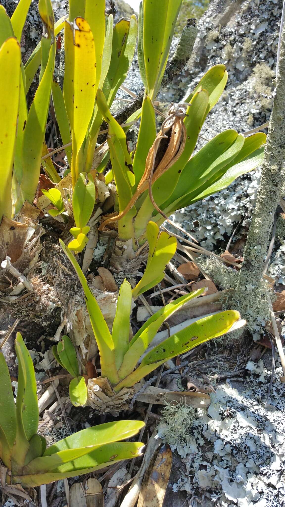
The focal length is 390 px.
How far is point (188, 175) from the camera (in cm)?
40.3
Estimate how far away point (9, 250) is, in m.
0.359
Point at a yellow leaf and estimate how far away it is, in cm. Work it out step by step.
Location: (78, 85)
Edge pixels: (74, 185), (80, 17)
Apparent size = √((80 - 74)² + (185 - 17)²) = 168 px
Real size ≈ 14.5 cm
Distance = focal length · real size / apparent size = 390 · 14.5 / 168 = 33.7 cm
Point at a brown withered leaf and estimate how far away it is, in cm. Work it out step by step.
Location: (159, 155)
Edge pixels: (101, 230), (185, 108)
Apparent size = √((185 - 101)² + (230 - 108)²) = 148 px
Real size ≈ 12.7 cm
Distance = focal length · real size / apparent size = 390 · 12.7 / 148 = 33.5 cm
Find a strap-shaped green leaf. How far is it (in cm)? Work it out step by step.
Location: (36, 131)
Edge pixels: (24, 199), (49, 0)
Apparent size = √((49 - 24)² + (199 - 0)²) = 201 px
Real size ≈ 18.5 cm
Distance = focal length · real size / apparent size = 390 · 18.5 / 201 = 35.9 cm
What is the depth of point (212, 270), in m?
0.525
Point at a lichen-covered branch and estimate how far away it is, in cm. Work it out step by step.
Location: (170, 69)
Edge pixels: (120, 123), (197, 29)
Apparent size = √((197 - 120)² + (123 - 29)²) = 122 px
Real size ≈ 16.5 cm
Distance = focal length · real size / apparent size = 390 · 16.5 / 122 = 52.7 cm
